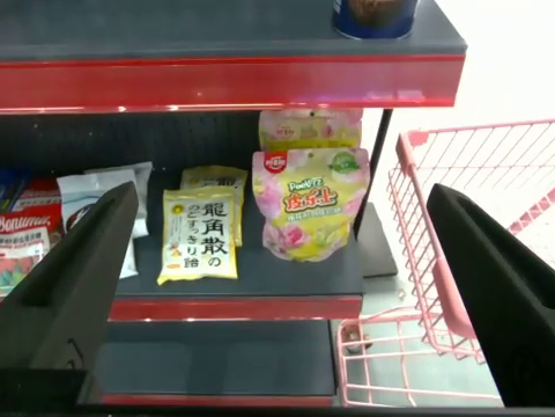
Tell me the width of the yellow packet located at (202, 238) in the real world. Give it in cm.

About 12.7 cm across.

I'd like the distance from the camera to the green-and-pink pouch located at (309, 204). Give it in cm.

Somewhere near 58.1 cm.

